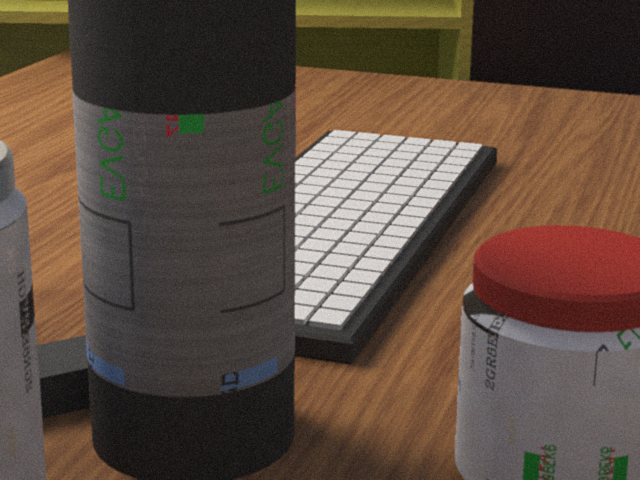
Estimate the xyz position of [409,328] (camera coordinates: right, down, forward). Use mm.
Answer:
(46, 46, 691)

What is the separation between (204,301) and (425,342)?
0.190 meters

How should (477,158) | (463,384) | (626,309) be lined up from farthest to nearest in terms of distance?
(477,158), (463,384), (626,309)

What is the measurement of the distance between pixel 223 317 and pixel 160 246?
3.8 centimetres

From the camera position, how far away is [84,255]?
0.536 meters

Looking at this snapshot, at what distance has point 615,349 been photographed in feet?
1.595

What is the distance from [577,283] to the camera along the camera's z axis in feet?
1.620

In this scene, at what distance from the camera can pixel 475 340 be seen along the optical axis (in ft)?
1.683

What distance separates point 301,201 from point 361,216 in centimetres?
4.3

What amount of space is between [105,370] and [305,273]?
19.7cm

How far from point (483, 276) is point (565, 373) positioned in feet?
0.159

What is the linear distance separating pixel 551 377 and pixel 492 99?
2.241 feet

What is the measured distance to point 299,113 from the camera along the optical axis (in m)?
1.099

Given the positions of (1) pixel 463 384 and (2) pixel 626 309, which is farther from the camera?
(1) pixel 463 384

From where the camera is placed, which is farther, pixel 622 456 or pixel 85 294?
pixel 85 294

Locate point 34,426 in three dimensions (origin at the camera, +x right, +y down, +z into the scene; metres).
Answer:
(-0.106, 0.069, 0.493)

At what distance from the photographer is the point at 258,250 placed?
520 mm

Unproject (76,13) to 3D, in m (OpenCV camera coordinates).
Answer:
(-0.091, -0.084, 0.497)

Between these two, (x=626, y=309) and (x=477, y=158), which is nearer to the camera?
(x=626, y=309)

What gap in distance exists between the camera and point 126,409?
1.763ft

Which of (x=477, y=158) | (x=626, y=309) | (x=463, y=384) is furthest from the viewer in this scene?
(x=477, y=158)

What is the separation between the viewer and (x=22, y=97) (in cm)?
114.0

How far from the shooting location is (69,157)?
0.974 meters
